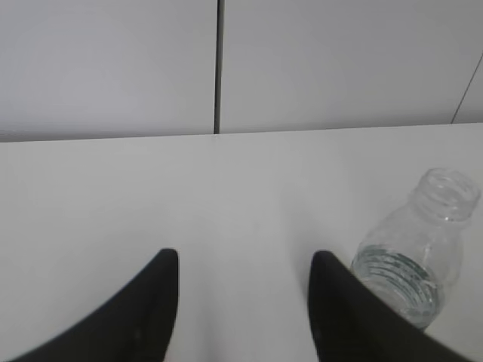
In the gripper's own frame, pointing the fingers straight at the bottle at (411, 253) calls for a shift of 9.5 cm to the right and 4.9 cm down.
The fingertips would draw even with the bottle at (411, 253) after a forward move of 8.2 cm.
